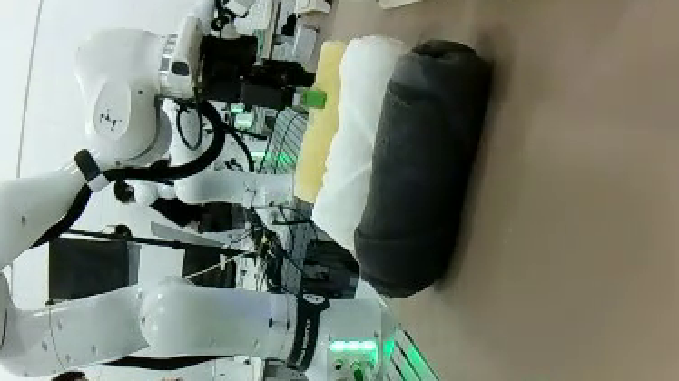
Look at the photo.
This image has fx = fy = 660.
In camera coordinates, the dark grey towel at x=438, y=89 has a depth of 19.1 inches.
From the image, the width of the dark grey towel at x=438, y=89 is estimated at 3.0 inches.
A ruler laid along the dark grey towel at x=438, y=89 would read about 8.3 inches.
